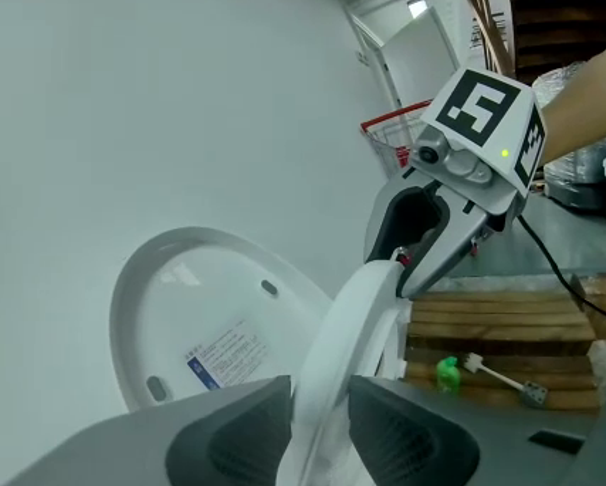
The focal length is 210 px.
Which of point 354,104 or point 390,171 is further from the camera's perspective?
point 390,171

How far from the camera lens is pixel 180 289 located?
32.9 cm

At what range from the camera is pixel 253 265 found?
43.3 cm

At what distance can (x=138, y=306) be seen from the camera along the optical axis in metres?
0.275

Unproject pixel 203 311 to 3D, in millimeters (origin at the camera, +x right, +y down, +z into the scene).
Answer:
(-172, 114, 341)

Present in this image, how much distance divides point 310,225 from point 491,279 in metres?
0.992

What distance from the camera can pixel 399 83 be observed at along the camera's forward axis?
2.192 metres

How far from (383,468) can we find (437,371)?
883 mm

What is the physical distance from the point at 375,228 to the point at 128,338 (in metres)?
0.359

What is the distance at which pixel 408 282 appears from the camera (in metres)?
0.158

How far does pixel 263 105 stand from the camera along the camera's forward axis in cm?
59.1

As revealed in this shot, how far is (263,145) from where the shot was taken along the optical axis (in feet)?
1.864

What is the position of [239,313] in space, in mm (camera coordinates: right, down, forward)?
(-121, 129, 381)

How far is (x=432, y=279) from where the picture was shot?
149mm

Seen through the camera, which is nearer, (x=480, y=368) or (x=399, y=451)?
(x=399, y=451)

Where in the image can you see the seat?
[352,326]

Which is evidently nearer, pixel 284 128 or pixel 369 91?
pixel 284 128

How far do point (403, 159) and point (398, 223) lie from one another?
1.223 meters

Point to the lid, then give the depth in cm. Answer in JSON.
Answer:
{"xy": [203, 326], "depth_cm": 33.2}
